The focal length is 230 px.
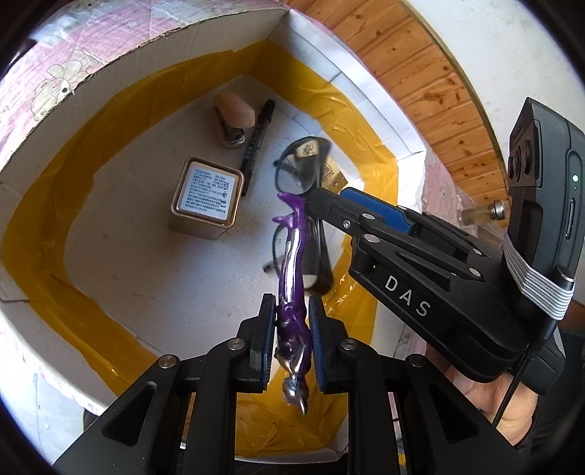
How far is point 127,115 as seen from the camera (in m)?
0.101

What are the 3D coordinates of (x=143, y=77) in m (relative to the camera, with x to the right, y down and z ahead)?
(-0.086, -0.097, 0.084)

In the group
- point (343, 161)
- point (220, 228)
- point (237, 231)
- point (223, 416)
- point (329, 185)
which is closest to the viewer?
point (223, 416)

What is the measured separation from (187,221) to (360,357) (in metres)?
0.136

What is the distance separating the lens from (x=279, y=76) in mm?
213

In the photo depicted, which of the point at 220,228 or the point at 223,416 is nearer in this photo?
the point at 223,416

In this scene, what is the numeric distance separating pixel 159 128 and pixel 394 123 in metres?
0.239

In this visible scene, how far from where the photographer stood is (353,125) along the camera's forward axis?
234mm

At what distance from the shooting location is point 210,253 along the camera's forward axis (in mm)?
190

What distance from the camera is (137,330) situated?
0.144 metres

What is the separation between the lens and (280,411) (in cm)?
14.2

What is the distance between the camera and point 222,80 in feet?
0.636

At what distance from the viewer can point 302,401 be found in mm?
92

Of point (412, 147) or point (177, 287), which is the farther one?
point (412, 147)

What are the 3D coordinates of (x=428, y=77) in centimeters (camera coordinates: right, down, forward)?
(36.3, -43.3, 38.5)

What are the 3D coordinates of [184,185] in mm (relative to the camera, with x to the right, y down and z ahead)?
(-72, -39, 138)

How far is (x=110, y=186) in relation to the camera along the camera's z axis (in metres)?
0.143

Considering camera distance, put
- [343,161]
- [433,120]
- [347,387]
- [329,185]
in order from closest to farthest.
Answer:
[347,387]
[329,185]
[343,161]
[433,120]

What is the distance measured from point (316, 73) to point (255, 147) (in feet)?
0.361

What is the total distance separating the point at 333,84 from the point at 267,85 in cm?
8.4

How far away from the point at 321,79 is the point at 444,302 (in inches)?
9.59

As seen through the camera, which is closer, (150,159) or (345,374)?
(345,374)

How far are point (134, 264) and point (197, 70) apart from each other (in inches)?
6.61
